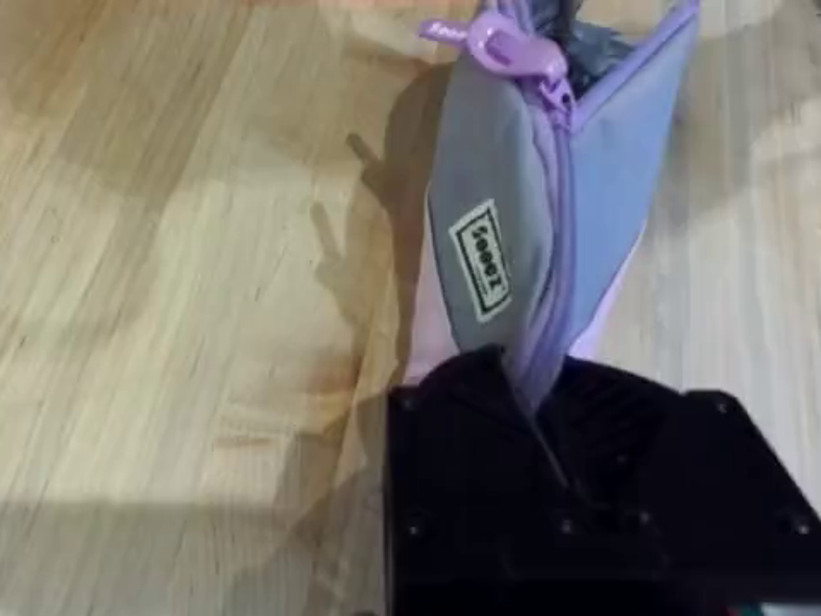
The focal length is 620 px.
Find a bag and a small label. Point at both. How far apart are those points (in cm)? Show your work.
Bag: at (555, 122), depth ≈ 18.0 cm
Small label: at (474, 231), depth ≈ 19.4 cm
Offset in the image plane ≈ 3.6 cm
Depth offset = 19.4 - 18.0 = 1.4 cm
Straight-line distance = √(offset in the image plane² + depth offset²) = √(3.6² + 1.4²) = 3.9 cm
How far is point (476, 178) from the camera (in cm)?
19.2
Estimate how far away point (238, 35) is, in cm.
28.6
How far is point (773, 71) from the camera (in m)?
0.422
